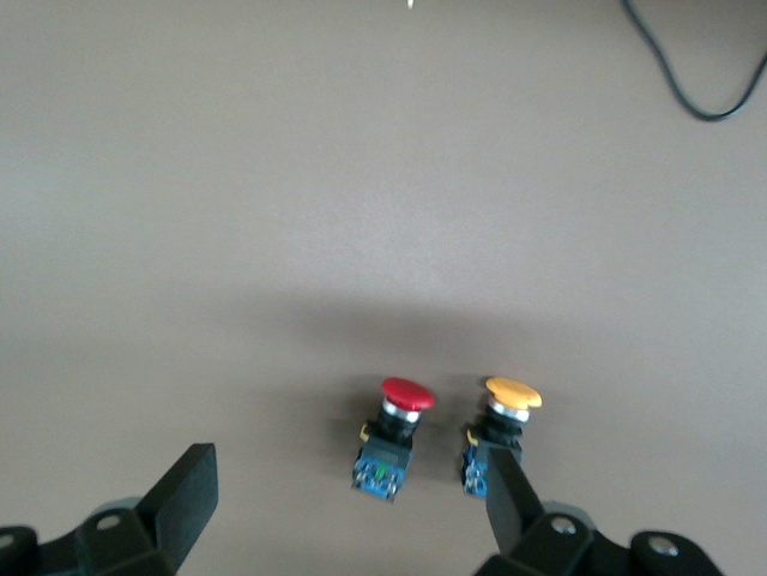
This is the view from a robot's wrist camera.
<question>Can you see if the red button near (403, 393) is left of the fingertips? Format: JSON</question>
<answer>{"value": false}</answer>
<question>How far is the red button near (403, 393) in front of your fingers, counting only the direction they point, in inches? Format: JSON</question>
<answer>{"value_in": 6.0}</answer>
